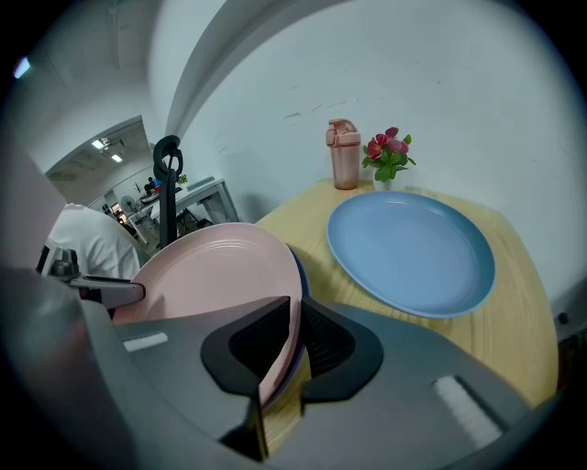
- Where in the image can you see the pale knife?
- I can't answer that: there isn't a pale knife in the photo.
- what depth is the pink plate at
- Somewhere near 15.9 cm.
